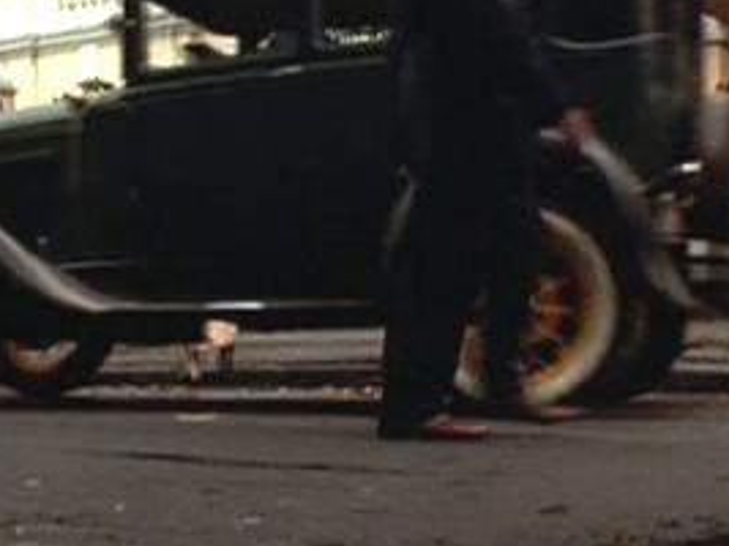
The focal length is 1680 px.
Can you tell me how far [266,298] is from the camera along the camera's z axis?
7198 mm

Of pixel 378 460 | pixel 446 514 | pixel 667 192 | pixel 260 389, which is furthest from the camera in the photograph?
pixel 260 389

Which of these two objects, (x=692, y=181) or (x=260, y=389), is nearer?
(x=692, y=181)

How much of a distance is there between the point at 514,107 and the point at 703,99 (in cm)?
175

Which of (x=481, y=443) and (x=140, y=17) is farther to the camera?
(x=140, y=17)

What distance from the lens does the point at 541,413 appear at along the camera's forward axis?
636 centimetres

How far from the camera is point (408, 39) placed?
18.6 feet

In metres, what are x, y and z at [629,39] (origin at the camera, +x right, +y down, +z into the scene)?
(1.07, -0.95, 6.89)

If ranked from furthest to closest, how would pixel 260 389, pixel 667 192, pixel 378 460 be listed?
pixel 260 389, pixel 667 192, pixel 378 460

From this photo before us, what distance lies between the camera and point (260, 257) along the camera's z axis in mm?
7209

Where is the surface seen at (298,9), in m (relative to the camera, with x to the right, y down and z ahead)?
(-0.28, -1.14, 7.19)

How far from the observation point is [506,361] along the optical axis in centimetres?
607

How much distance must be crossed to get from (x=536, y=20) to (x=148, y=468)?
2.83 meters

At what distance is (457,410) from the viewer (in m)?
6.80

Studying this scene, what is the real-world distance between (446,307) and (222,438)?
94 centimetres

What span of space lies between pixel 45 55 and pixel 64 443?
28.9 m

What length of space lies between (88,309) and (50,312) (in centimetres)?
22

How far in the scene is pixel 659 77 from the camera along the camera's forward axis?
22.8 ft

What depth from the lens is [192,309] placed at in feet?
24.1

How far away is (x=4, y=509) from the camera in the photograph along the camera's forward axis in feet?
13.7

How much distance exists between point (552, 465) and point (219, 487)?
1.03 m

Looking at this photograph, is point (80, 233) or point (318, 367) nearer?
point (80, 233)

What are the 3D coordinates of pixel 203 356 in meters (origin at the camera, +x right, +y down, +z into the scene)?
(-1.00, 0.51, 10.33)
